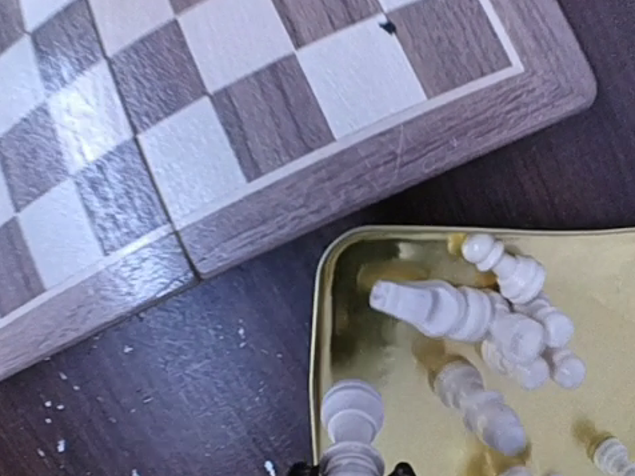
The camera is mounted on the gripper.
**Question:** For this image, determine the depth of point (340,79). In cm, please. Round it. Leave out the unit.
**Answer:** 13

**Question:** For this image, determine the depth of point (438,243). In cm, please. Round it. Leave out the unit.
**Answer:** 15

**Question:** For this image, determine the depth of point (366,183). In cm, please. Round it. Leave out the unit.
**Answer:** 13

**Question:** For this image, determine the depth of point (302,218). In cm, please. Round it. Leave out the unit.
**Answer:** 13

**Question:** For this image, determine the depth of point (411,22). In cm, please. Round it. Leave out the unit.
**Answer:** 13

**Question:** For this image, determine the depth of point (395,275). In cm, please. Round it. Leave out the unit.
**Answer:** 16

